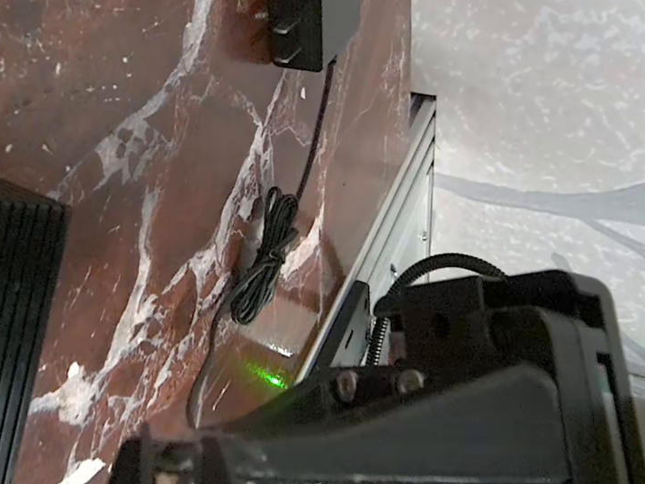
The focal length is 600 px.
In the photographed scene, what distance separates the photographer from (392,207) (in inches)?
21.86

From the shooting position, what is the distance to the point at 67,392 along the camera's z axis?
0.199 m

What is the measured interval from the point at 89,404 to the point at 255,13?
0.530 feet

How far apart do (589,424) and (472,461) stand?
30 millimetres

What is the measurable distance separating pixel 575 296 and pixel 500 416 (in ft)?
0.130

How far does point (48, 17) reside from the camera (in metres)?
0.147

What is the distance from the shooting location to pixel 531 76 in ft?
1.903

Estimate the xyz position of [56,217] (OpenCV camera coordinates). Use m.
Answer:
(-0.062, -0.005, 0.132)

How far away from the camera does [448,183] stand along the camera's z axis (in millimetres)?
692

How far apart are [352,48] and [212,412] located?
0.708 feet

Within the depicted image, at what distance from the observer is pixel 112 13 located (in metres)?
0.170

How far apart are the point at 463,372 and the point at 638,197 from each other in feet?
1.776

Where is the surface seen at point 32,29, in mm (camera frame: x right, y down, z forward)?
(-76, -52, 143)

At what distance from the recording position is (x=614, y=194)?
0.634 m

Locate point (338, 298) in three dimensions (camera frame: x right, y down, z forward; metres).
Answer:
(0.006, 0.035, 0.470)

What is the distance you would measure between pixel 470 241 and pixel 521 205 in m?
0.074

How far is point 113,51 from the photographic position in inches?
6.90

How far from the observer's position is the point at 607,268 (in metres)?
0.693
